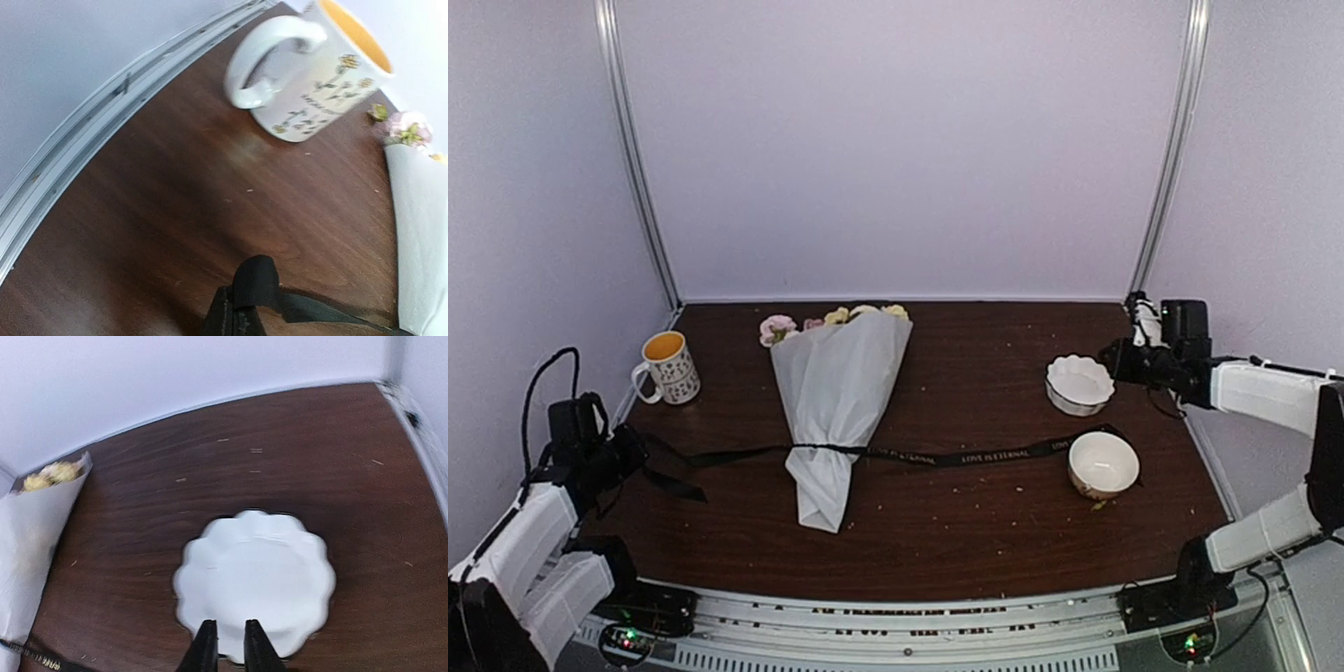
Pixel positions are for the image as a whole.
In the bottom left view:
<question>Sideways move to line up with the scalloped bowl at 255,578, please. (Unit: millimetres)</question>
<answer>right by 25</answer>
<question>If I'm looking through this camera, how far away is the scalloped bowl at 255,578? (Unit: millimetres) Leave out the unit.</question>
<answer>223</answer>
